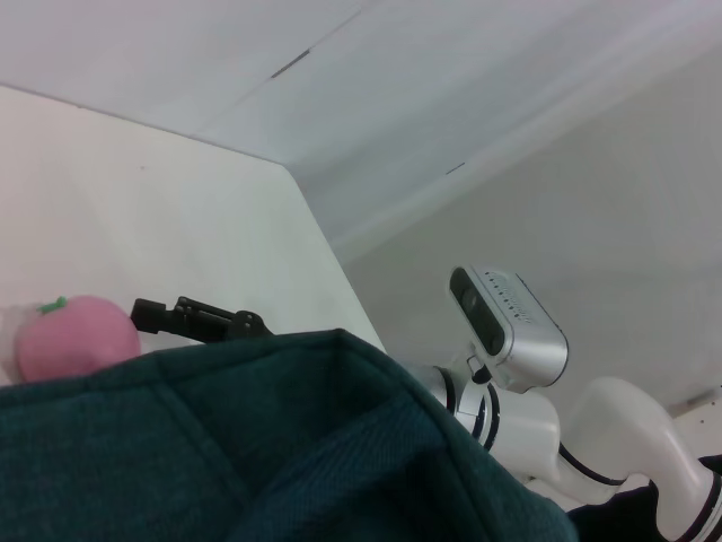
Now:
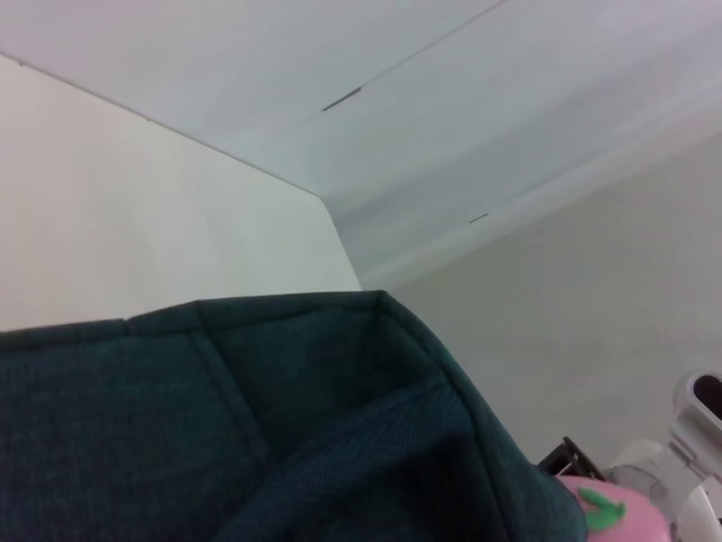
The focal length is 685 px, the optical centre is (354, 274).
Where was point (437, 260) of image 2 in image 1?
[414, 214]
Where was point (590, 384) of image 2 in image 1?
[576, 325]
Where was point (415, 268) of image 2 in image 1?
[393, 224]
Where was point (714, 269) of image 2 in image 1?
[694, 199]
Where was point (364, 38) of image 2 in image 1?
out of view
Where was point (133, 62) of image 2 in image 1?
[52, 48]
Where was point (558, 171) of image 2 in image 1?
[529, 114]
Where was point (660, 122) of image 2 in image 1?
[630, 54]
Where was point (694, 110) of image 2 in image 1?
[664, 39]
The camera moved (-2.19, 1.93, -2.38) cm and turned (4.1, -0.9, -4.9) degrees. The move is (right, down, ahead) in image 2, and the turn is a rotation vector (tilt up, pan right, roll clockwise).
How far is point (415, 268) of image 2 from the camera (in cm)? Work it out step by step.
Same point in image 1: (393, 224)
Lens distortion: small
With the camera's turn undone = (393, 224) rotated by (-4.1, 0.9, 4.9) degrees = (406, 277)
Parallax in x = 406 − 415 = -9 px, too small to triangulate
Depth by eye ≈ 148.6 cm
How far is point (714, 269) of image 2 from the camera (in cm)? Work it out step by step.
Same point in image 1: (694, 199)
Lens distortion: small
With the camera's turn undone = (694, 199) rotated by (-4.1, 0.9, 4.9) degrees = (709, 278)
Parallax in y = 278 − 269 = 9 px, too small to triangulate
Depth by eye ≈ 143.8 cm
